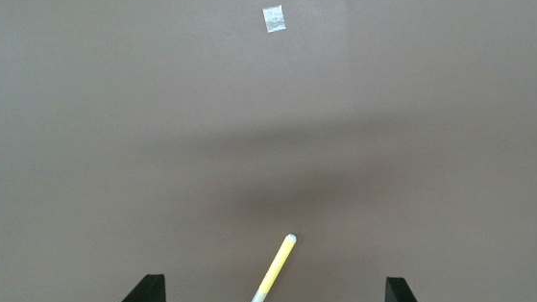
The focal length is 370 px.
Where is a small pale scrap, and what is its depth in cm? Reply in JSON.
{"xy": [274, 16], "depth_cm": 47.1}
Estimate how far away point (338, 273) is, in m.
0.553
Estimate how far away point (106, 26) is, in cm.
46.9
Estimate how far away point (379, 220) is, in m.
0.535
